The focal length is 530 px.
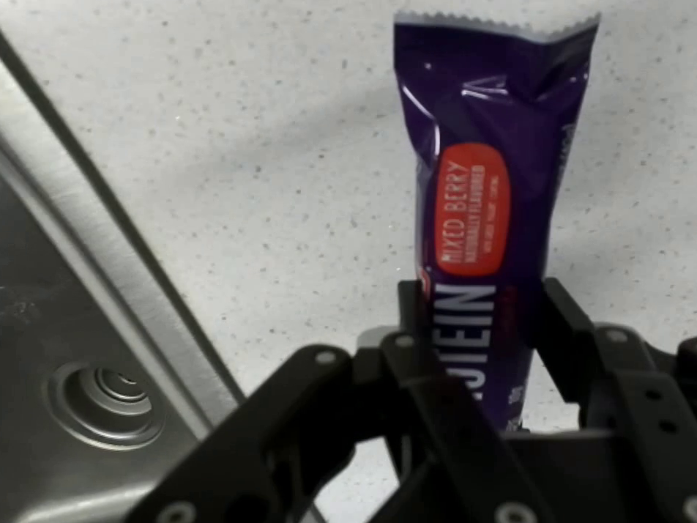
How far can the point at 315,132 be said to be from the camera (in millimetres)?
246

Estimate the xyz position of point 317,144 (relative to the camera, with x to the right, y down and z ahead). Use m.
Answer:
(-0.014, -0.054, 0.249)

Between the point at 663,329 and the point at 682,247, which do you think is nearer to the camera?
the point at 682,247

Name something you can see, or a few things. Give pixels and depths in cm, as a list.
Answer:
- bar (530,180): 12.9 cm

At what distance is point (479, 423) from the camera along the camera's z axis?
88 millimetres

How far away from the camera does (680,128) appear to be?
22.9 cm

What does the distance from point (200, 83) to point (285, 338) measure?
0.143 metres

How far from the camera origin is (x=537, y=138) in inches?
4.89

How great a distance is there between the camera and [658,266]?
0.865 ft

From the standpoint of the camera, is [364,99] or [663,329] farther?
[663,329]

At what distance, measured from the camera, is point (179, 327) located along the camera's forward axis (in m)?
0.305

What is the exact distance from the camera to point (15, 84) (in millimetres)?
245

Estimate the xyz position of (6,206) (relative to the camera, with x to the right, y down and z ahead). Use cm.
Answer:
(-26.3, -4.3, 42.9)

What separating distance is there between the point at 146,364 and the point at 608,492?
0.296 m

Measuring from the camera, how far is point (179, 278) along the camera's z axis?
29.2 cm

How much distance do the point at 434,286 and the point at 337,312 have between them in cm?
15.4

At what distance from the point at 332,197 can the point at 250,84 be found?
6.3 centimetres

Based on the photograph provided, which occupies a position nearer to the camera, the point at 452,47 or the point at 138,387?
the point at 452,47
